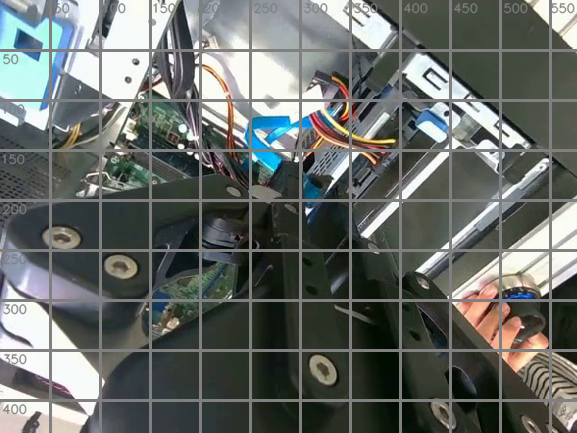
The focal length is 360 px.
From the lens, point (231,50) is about 31.2 cm away.
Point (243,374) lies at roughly 6.3 cm from the camera.
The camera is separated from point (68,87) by 18.7 cm.
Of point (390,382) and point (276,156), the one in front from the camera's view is point (390,382).
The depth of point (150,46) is 16.5 cm.
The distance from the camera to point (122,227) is 7.6 cm.
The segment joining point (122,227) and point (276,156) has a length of 10.2 cm.
